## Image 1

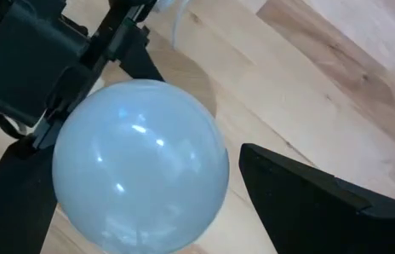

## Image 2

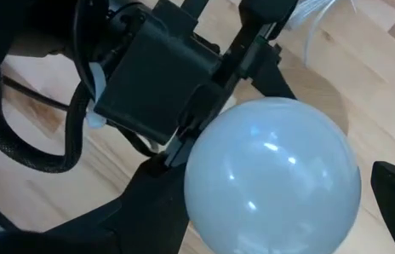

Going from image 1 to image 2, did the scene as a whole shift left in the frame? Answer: no
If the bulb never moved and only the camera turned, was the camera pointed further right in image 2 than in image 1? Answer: no
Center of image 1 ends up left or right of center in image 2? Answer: right
